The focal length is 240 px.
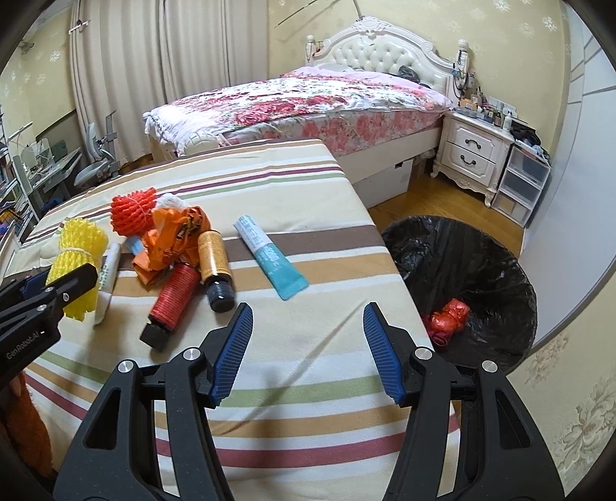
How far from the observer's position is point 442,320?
0.31 m

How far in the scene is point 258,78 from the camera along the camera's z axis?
2.52 metres

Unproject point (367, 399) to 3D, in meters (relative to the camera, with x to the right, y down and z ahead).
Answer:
(0.035, 0.089, 0.116)

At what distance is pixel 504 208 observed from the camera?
1.26m

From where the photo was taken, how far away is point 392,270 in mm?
184

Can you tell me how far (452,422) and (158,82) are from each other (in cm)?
303.9

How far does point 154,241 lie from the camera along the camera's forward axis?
0.504ft

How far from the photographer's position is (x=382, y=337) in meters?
0.09

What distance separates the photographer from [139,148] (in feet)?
6.74

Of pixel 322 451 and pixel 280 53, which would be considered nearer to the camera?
pixel 322 451

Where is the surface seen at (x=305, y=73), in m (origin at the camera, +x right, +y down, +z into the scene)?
(-0.033, -1.756, 1.905)

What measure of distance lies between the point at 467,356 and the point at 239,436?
312 millimetres

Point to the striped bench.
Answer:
(308,385)

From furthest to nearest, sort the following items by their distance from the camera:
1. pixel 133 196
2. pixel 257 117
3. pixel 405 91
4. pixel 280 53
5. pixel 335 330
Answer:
pixel 280 53
pixel 405 91
pixel 257 117
pixel 133 196
pixel 335 330

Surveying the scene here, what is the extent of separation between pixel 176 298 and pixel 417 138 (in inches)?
58.75

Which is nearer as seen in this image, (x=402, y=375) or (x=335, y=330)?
(x=402, y=375)

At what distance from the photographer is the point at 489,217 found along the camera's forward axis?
126.7 centimetres

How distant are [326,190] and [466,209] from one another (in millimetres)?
1502
